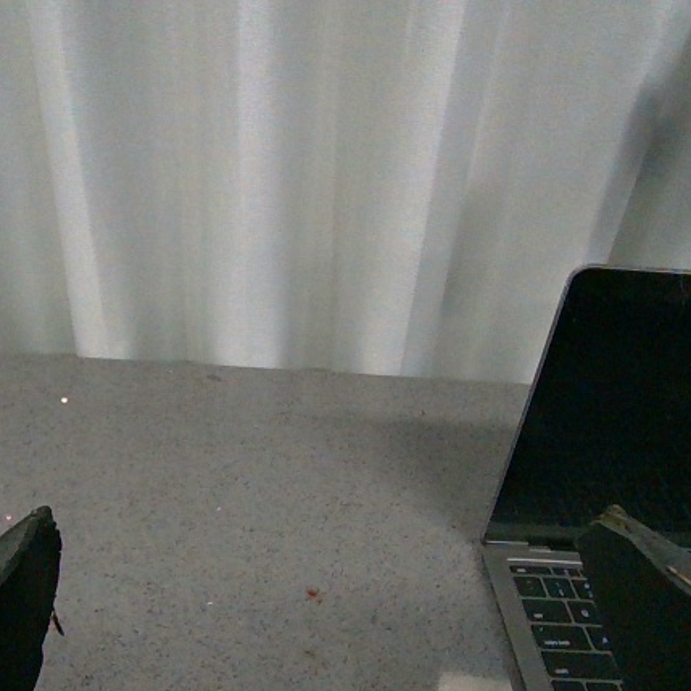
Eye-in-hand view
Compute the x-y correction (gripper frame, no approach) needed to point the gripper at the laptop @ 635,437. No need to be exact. 21cm right, 14cm down
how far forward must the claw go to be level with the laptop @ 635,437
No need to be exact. roughly 24cm
